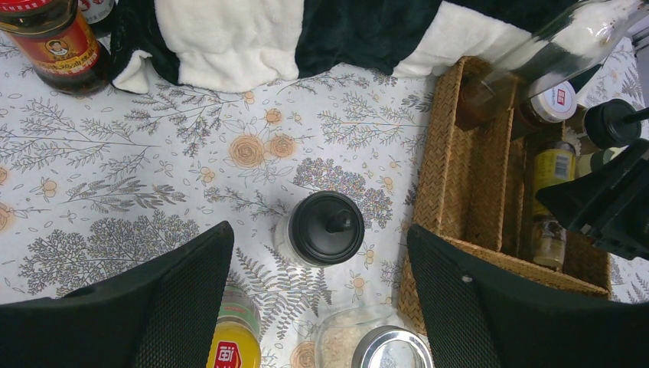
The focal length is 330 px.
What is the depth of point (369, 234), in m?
0.398
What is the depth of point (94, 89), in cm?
33.2
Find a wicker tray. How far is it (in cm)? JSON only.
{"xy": [471, 207], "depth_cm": 43.9}
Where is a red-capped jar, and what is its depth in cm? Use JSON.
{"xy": [44, 24], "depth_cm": 24.6}
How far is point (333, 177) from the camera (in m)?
0.401
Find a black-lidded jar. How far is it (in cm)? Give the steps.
Position in the image: (318, 235)
Edges: (296, 206), (346, 260)
Apparent size = sqrt((346 - 296)^2 + (260 - 206)^2) = 74 px
Physical size: about 6.0 cm
Distance from the camera = focal length * physical size / apparent size = 330 * 6.0 / 74 = 26.8 cm
